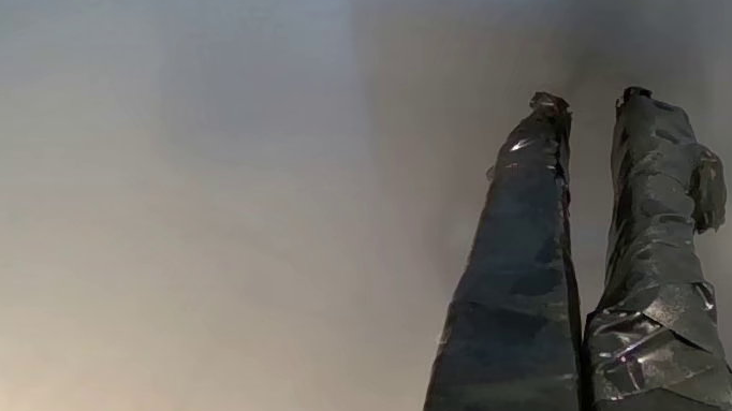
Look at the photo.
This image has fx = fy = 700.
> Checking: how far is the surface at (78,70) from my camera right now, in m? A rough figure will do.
0.15 meters
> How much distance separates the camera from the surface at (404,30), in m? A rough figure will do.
0.13 meters
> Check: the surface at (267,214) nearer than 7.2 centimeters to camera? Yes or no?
no
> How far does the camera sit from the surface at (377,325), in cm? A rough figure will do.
20 centimeters
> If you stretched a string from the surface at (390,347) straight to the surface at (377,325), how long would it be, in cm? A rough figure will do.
1 centimeter
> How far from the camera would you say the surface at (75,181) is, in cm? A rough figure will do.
18 centimeters
